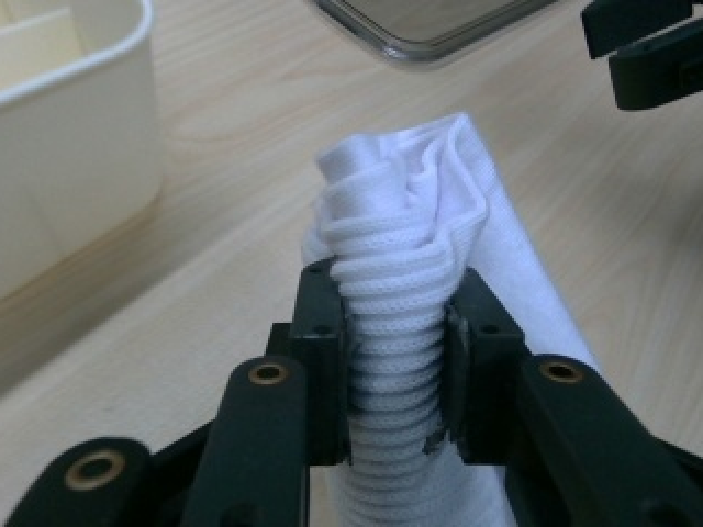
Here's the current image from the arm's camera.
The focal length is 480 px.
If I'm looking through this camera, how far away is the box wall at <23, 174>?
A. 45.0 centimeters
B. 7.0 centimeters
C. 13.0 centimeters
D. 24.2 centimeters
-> C. 13.0 centimeters
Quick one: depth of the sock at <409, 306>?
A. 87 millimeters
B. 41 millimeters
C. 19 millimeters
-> A. 87 millimeters
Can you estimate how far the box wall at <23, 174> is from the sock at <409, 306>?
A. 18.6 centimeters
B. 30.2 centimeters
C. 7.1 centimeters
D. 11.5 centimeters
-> D. 11.5 centimeters
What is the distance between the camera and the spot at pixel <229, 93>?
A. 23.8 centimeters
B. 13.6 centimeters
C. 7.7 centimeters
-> A. 23.8 centimeters
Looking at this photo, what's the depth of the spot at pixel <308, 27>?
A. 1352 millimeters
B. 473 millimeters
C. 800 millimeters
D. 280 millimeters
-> D. 280 millimeters
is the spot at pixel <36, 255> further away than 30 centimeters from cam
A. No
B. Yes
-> A. No
